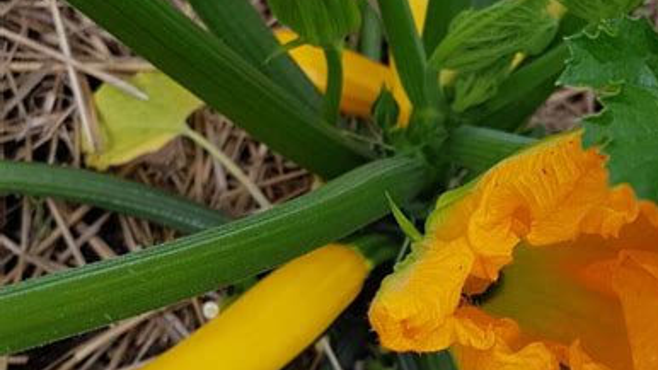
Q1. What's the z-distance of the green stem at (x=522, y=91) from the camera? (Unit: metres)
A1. roughly 1.147 m

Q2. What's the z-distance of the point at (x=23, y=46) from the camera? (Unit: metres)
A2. roughly 1.323 m

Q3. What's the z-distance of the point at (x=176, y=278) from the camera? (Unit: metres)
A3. roughly 0.951 m

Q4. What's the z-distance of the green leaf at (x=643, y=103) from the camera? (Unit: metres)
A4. roughly 0.881 m

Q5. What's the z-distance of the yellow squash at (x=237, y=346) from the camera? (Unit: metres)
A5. roughly 1.095 m

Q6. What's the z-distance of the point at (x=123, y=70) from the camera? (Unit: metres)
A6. roughly 1.316 m

